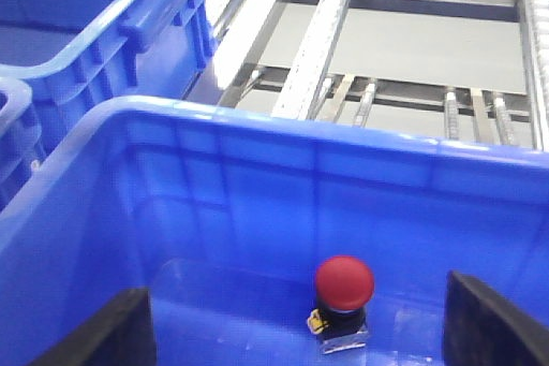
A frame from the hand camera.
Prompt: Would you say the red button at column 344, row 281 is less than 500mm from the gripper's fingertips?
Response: yep

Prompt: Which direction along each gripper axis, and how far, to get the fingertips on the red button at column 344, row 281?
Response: right 34mm, down 107mm, forward 188mm

